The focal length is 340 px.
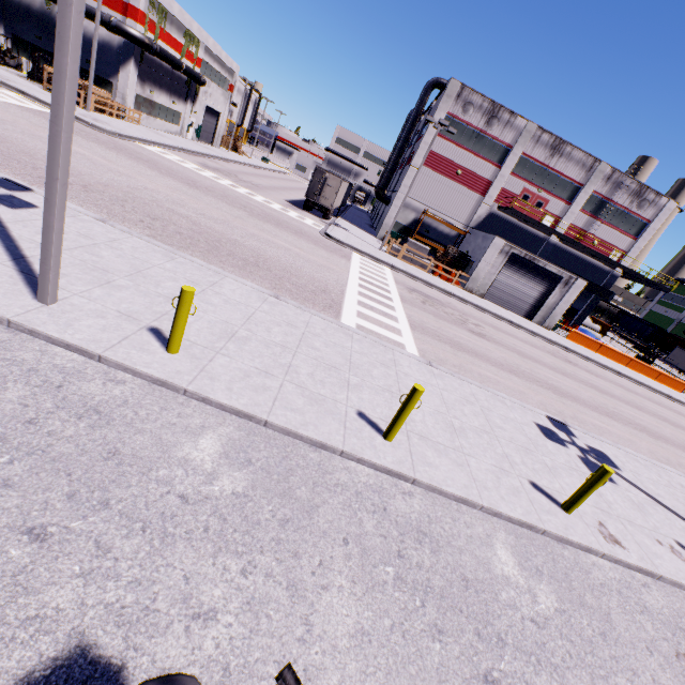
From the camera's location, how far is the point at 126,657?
263cm

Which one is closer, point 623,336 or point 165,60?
point 165,60

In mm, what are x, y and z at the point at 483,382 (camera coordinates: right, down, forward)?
(4902, 1398, 11930)

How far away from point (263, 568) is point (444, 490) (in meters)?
3.29

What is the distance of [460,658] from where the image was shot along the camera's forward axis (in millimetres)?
3650

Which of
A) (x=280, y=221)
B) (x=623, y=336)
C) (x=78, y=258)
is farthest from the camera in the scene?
(x=623, y=336)

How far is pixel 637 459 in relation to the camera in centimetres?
1102

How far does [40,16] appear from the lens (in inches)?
1154

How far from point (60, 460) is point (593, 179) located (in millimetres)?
42887

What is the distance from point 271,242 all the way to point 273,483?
1371cm

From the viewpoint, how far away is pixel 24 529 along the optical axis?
9.94ft

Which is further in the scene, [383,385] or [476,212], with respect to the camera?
[476,212]

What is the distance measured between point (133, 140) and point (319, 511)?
97.7 feet

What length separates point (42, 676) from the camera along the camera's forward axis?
2377mm

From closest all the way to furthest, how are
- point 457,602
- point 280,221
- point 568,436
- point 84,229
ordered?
point 457,602
point 84,229
point 568,436
point 280,221

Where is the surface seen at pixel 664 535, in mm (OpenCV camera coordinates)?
(7039, 4228, 7496)

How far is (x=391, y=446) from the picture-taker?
19.9 feet

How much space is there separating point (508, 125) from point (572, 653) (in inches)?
1501

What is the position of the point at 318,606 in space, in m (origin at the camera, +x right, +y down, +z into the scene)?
(-0.25, 2.70, 3.50)

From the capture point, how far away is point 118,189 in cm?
1316

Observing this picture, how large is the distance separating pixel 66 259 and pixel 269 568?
23.0 ft

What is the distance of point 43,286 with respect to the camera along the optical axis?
530 cm

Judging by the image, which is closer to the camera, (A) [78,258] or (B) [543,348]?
(A) [78,258]
